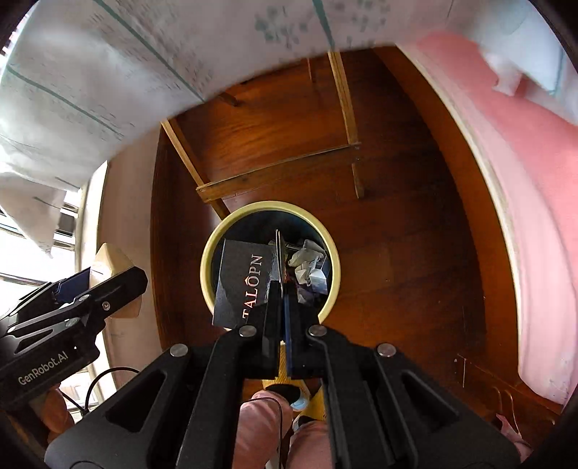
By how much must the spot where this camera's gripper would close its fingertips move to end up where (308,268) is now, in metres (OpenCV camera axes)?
(0.053, 0.054, 0.339)

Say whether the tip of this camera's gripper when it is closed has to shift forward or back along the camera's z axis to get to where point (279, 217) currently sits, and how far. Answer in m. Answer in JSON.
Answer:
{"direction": "forward", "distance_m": 0.270}

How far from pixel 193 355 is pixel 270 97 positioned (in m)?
0.859

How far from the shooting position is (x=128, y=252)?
0.543m

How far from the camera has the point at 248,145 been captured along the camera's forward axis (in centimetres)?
71.6

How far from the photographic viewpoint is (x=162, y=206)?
0.730 m

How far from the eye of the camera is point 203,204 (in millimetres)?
720

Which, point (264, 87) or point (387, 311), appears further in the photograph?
point (264, 87)

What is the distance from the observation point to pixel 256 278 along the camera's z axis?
0.139 metres

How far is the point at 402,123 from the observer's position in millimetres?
582

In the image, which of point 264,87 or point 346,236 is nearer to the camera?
point 346,236

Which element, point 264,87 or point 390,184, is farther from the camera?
point 264,87

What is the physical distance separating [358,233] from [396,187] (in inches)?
6.77

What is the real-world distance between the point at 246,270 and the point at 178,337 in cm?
70.6

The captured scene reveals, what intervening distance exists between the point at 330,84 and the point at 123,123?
0.775 metres

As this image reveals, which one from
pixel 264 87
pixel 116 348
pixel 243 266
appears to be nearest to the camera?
pixel 243 266

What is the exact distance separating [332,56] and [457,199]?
502mm

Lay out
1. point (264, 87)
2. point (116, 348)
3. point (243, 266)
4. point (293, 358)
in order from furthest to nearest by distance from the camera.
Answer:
point (264, 87), point (116, 348), point (243, 266), point (293, 358)

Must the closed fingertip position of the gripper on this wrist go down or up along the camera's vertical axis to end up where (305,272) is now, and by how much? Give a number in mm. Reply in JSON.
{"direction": "down", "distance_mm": 64}

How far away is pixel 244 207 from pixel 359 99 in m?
0.582

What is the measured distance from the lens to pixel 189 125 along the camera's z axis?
0.819 metres

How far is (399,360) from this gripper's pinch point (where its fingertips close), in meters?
0.082

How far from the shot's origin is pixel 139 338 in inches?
19.21

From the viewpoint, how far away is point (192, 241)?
27.79 inches

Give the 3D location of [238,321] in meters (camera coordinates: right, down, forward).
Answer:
(-0.027, 0.059, 0.126)

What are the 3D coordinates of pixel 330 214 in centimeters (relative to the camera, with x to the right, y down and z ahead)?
(12.8, -3.1, 59.4)

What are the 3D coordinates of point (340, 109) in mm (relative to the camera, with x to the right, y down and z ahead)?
(193, -392, 659)
